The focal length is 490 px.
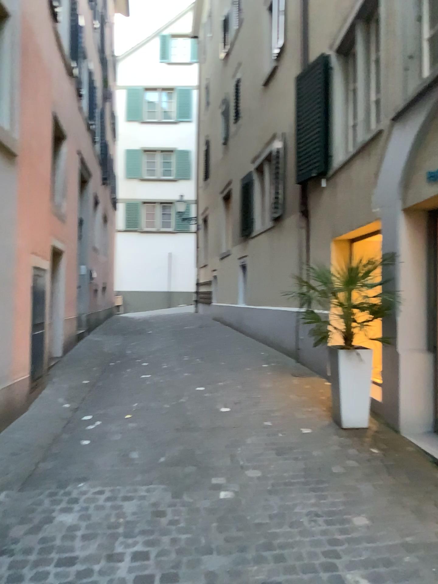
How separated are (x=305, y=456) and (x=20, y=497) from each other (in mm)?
1991

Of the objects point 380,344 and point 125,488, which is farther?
point 380,344

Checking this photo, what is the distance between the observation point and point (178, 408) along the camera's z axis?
4.82m

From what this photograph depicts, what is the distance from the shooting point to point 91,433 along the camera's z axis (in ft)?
13.4

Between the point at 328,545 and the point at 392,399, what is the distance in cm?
216

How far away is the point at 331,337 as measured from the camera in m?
4.41

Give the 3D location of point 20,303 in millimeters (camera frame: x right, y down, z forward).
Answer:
(-1755, 158, 4312)

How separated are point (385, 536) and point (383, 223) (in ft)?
9.08

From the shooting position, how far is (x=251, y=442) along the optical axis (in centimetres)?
394

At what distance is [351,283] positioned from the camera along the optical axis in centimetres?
423

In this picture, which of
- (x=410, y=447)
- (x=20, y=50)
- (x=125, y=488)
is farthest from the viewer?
(x=20, y=50)

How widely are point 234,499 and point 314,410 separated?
6.66 feet

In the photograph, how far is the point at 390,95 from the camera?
4.37 meters

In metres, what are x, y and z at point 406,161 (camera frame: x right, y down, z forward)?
(1.61, -1.06, 4.15)

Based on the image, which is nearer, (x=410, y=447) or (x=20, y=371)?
(x=410, y=447)

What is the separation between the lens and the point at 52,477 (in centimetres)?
325

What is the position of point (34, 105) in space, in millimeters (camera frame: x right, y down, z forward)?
(-1739, -1709, 4590)

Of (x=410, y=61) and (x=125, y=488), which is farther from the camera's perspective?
(x=410, y=61)

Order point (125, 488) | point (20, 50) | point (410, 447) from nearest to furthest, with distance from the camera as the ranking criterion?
point (125, 488) < point (410, 447) < point (20, 50)

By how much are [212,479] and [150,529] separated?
2.37 feet

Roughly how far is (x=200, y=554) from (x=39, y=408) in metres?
2.87

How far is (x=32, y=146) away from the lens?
4508mm

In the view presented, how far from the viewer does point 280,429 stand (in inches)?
168
